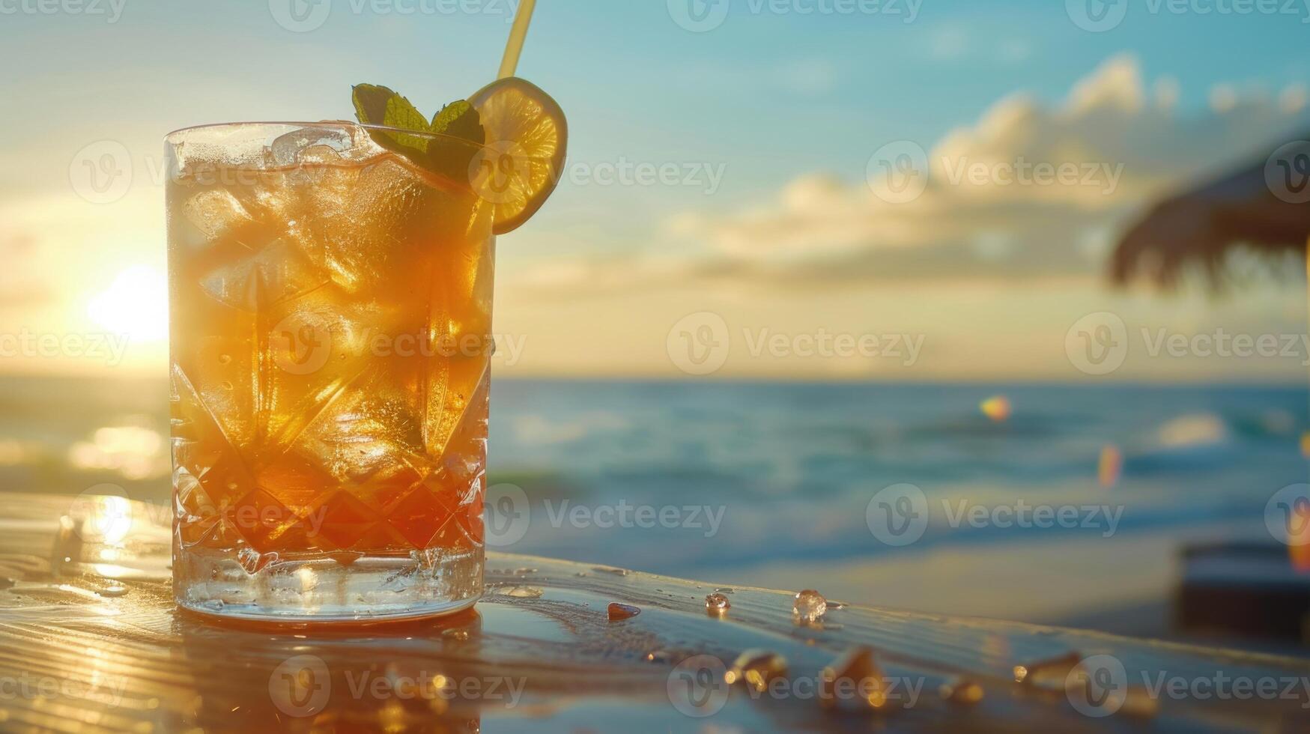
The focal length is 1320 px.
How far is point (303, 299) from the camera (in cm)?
32.0
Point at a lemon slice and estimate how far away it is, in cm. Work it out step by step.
Pixel: (517, 150)
Edge pixels: (511, 231), (520, 79)
Span in pixels = √((520 - 511)² + (231 - 79)²) = 152 px
Physical span ≈ 4.1 cm
Depth = focal length · physical span / span in pixels = 1320 · 4.1 / 152 = 35.6 cm
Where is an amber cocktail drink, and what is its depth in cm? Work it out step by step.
Pixel: (328, 375)
Edge pixels: (316, 123), (339, 619)
Span in pixels = √((339 - 316)² + (619 - 123)²) = 497 px
Physical span ≈ 12.0 cm
Depth = focal length · physical span / span in pixels = 1320 · 12.0 / 497 = 31.9 cm
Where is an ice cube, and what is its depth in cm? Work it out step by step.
Pixel: (391, 227)
Edge pixels: (329, 269), (446, 190)
Span in pixels = √((446 - 329)² + (269 - 190)²) = 141 px
Physical span ≈ 3.4 cm
Depth = focal length · physical span / span in pixels = 1320 · 3.4 / 141 = 31.8 cm
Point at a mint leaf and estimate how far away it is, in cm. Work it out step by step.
Pixel: (414, 120)
Edge pixels: (353, 99), (475, 152)
Span in pixels = √((475 - 353)² + (152 - 99)²) = 133 px
Physical span ≈ 3.3 cm
Depth = focal length · physical span / span in pixels = 1320 · 3.3 / 133 = 32.8 cm
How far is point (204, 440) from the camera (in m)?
0.33
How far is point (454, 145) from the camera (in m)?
0.32
